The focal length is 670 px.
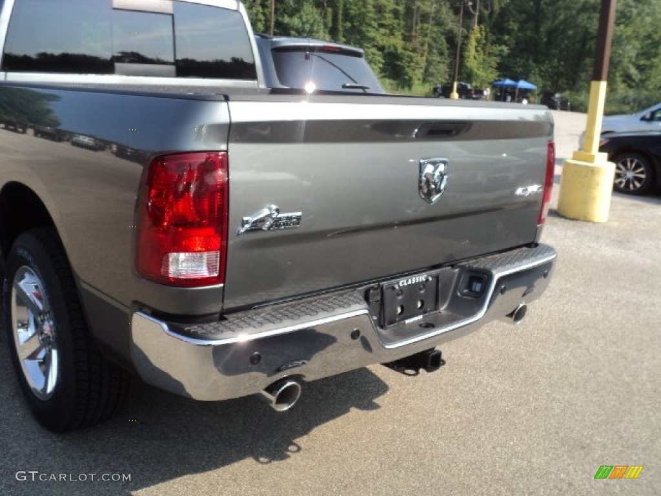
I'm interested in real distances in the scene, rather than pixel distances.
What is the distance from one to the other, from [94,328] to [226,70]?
246 cm

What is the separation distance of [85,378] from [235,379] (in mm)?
892

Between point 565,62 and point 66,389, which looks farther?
point 565,62

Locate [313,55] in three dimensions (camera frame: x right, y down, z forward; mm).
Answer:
(-198, -2218, 7754)

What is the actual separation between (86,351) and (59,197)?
0.65 metres

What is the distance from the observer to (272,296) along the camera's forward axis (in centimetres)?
252

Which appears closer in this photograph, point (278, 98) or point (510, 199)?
point (278, 98)

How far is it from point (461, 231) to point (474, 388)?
1.08m

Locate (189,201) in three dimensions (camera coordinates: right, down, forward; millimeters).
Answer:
(-473, -157, 2254)

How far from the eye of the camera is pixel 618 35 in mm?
59750

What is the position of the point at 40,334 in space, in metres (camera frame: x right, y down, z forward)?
(-1.34, 0.40, 3.11)

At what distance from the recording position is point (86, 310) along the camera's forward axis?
2723 mm

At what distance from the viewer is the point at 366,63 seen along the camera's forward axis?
26.6 feet

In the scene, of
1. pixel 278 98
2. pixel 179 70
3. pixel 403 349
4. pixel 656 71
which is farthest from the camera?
pixel 656 71

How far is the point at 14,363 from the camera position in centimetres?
336

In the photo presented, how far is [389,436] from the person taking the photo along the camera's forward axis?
3.24 meters

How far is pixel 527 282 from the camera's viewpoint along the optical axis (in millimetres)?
3410

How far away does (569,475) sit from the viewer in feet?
9.83

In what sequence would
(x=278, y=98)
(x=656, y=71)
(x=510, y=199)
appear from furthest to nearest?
(x=656, y=71), (x=510, y=199), (x=278, y=98)

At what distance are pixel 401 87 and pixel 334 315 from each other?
5805 cm

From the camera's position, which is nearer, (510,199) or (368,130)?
(368,130)

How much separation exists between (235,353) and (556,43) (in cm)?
7246

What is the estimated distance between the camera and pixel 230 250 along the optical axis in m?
2.32
